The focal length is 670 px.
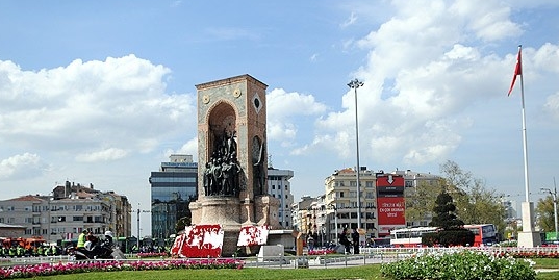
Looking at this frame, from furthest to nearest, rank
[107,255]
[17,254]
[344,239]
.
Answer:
1. [17,254]
2. [344,239]
3. [107,255]

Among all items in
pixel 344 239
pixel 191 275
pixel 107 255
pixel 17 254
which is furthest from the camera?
pixel 17 254

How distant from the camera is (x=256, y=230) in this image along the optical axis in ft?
133

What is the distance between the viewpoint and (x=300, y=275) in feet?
78.8

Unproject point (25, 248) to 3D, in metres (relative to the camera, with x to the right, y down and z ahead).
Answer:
(-24.89, 10.61, 64.86)

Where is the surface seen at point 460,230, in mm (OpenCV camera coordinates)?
(14170, 7087, 52195)

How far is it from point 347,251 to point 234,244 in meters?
6.95

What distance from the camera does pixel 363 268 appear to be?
1067 inches

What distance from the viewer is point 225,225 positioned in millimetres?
42160

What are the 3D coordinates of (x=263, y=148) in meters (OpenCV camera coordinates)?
(-1.06, 0.57, 45.27)

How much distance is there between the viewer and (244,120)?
1725 inches

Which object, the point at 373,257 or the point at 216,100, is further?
the point at 216,100

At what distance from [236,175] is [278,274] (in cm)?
1928

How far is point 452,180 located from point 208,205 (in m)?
43.6

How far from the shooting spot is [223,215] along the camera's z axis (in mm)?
42694

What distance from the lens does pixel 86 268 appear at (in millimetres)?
28366

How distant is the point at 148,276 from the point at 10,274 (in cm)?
516

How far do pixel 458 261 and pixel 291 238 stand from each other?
996 inches

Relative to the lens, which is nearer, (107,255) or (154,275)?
(154,275)

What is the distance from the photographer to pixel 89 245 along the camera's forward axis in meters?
34.3

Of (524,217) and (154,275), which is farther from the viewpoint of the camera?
(524,217)

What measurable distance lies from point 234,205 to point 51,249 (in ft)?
85.8

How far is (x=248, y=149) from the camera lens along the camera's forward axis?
4354 centimetres
